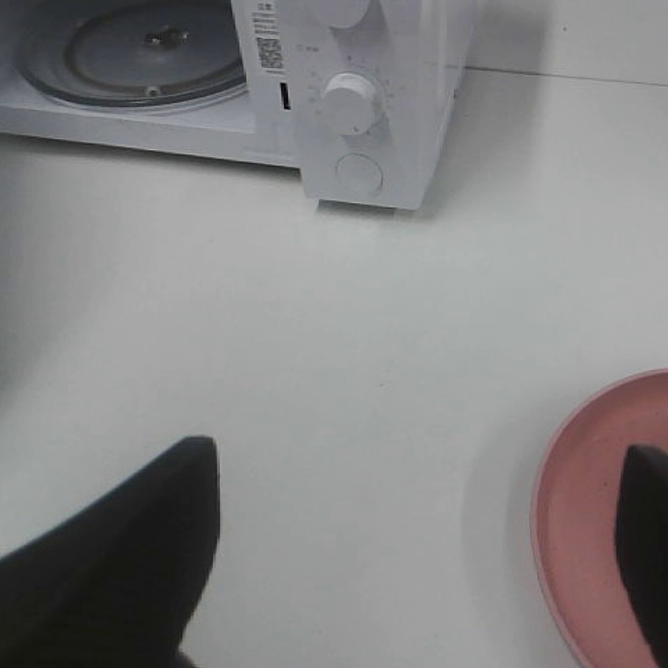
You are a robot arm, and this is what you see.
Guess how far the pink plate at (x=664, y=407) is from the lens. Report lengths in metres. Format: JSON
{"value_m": 0.401}
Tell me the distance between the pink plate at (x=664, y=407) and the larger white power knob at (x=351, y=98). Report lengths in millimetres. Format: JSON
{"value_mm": 270}
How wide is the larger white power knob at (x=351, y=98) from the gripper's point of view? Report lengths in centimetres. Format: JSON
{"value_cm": 3.7}
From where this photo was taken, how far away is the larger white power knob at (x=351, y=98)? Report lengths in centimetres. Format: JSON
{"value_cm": 44.8}
